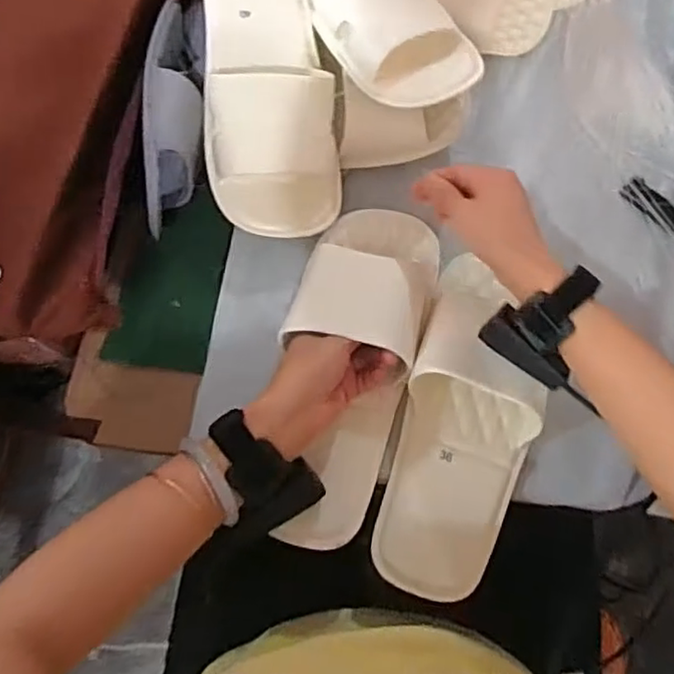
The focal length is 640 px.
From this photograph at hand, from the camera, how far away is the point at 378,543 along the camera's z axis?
1.680ft

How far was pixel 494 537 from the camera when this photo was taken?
50.2 cm

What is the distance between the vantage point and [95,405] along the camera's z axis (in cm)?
56.5

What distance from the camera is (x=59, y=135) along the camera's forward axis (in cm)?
57.3

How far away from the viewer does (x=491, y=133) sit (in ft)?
1.993

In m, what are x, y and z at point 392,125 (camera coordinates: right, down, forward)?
(0.051, -0.191, 0.553)

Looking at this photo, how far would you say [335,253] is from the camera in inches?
21.17

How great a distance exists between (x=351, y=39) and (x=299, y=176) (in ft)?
0.406

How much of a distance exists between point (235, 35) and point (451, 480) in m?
0.421

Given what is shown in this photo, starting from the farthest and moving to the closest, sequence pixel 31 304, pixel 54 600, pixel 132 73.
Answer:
pixel 132 73, pixel 31 304, pixel 54 600

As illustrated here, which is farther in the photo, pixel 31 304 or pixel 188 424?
pixel 188 424

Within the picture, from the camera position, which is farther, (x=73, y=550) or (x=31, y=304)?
(x=31, y=304)

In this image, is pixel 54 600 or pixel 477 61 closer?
pixel 54 600

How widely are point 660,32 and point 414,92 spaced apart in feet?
1.092

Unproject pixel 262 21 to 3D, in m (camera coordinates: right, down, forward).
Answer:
(-0.067, -0.284, 0.552)

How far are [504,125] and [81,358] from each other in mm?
445

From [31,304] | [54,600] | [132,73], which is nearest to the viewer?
[54,600]

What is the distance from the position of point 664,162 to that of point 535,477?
32.4cm

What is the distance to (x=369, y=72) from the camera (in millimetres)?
513

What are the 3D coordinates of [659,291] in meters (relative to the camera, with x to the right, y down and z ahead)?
(0.284, -0.040, 0.535)

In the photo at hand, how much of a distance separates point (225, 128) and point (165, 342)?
0.619 ft

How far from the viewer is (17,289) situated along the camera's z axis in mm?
494

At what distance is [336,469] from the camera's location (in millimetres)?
520
